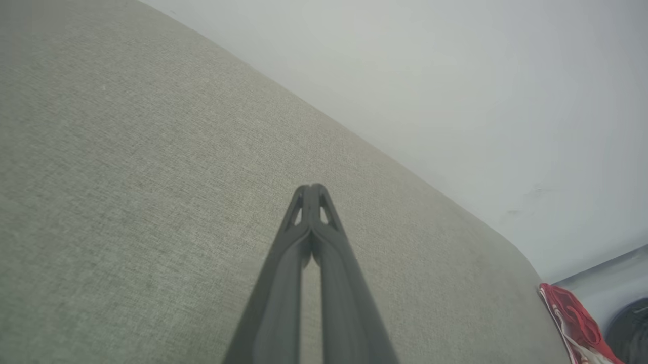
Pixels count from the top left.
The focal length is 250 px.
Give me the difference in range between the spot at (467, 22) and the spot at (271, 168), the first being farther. 0.245 m.
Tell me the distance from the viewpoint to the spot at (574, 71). 0.533 m.
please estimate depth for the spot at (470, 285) 0.336 m.
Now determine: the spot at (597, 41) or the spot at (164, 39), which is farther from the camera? The spot at (597, 41).
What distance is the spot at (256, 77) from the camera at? 0.396 m.
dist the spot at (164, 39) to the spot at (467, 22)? 0.564 m.
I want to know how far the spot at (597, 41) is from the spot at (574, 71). 0.068 m.
